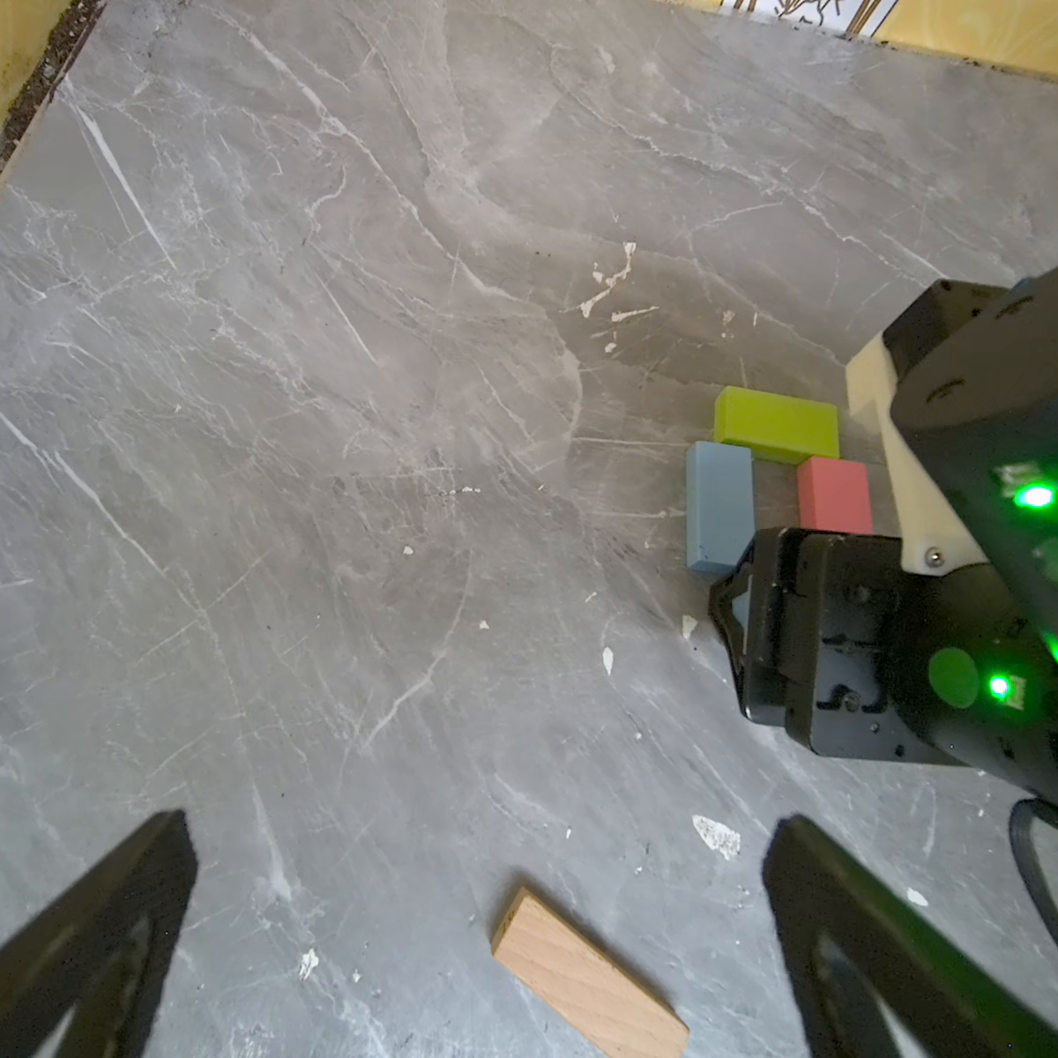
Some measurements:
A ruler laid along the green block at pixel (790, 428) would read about 6 cm.
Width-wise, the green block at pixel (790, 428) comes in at 3 cm.
